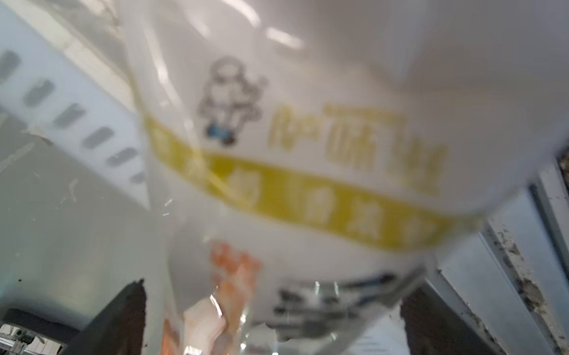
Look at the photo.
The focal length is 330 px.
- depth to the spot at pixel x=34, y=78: 10 cm
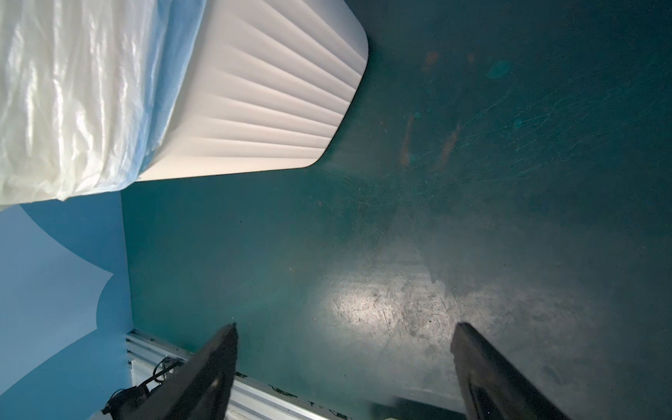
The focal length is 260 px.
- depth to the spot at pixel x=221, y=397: 9 cm
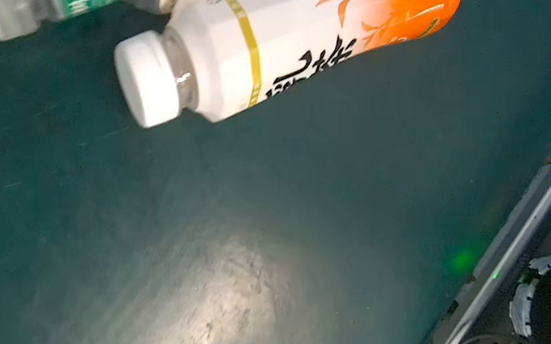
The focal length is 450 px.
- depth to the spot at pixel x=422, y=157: 33 cm
